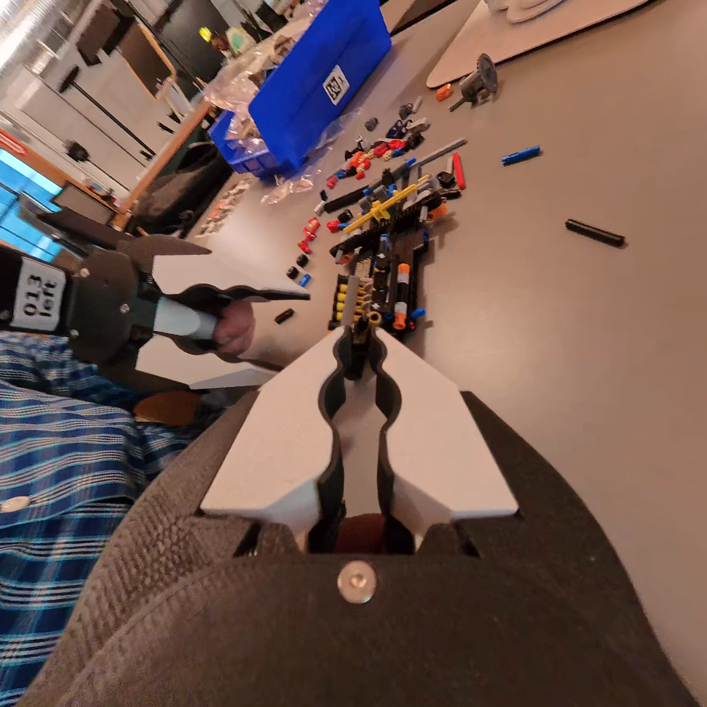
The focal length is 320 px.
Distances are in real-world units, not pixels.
how far apart pixel (477,439) and pixel (306,568)
Answer:
roughly 49 millimeters
I want to know how far pixel (300,235) is from the camera.
Answer:
roughly 391 millimeters
How much distance separates the camera from pixel (525,389)?
Answer:
roughly 146 millimeters
Say the depth of pixel (306,568).
Answer:
roughly 50 millimeters
How far off is pixel (684,619) from whoever took this picture?
Answer:
roughly 88 millimeters
Identify whichever of pixel (670,102) and pixel (477,439) lies farther from the camera.
Answer:
pixel (670,102)
